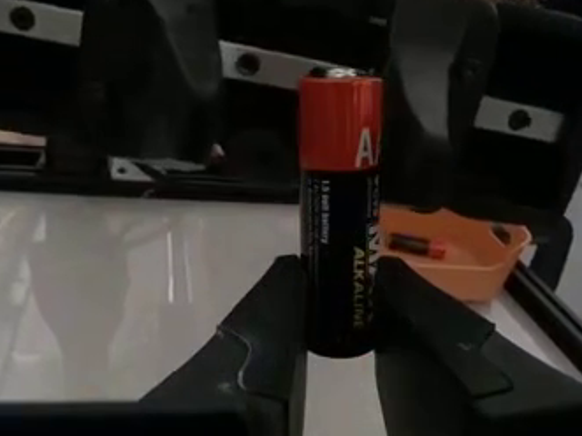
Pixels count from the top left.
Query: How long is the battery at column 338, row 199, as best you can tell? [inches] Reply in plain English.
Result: Probably 1.9 inches.
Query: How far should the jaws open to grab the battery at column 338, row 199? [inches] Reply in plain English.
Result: Something like 0.5 inches.
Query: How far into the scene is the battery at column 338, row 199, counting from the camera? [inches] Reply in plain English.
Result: 3.8 inches from the camera.
